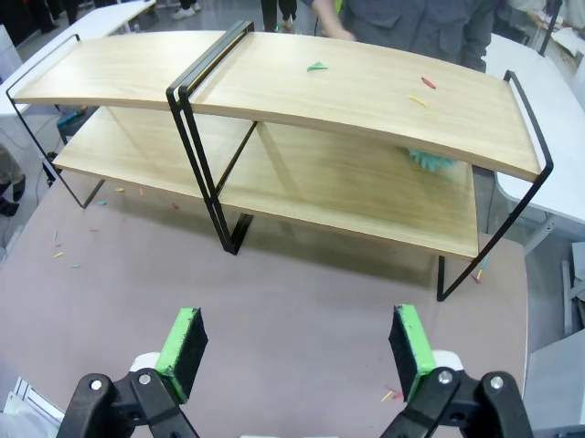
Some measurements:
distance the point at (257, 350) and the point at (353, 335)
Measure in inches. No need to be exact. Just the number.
6

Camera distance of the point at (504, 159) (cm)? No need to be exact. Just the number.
29

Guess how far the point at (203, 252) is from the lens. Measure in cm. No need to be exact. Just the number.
62

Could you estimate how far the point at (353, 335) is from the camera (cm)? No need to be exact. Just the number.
53

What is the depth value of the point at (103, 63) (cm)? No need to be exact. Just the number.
42

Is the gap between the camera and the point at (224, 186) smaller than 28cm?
No

